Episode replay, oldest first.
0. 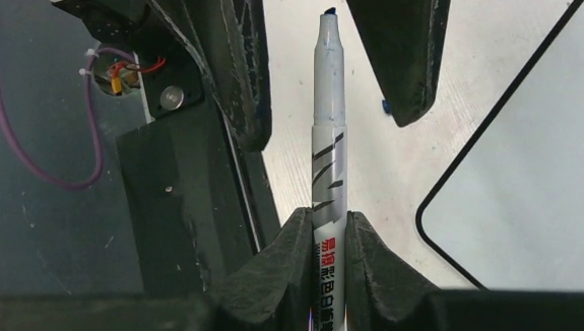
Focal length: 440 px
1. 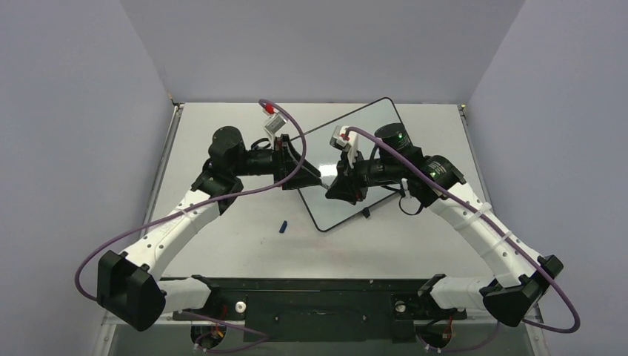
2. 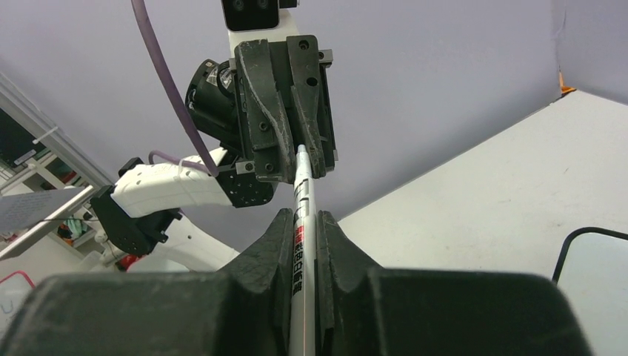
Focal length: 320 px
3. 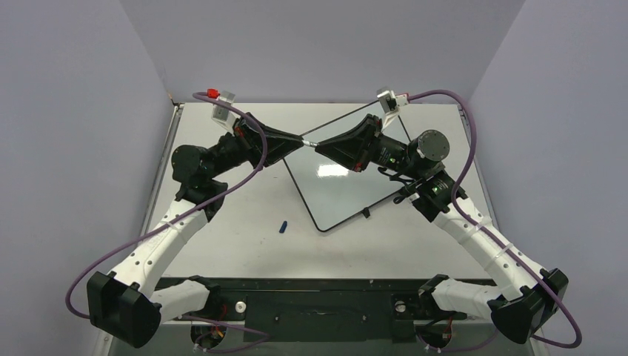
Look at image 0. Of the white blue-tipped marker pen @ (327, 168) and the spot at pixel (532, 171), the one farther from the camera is the spot at pixel (532, 171).
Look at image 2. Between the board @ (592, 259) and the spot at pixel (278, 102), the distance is 356 millimeters.
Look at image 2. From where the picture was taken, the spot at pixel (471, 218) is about 634 millimeters away.
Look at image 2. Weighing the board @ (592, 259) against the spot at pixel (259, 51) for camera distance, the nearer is the spot at pixel (259, 51).
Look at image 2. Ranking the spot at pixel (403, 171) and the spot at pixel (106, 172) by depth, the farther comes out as the spot at pixel (403, 171).
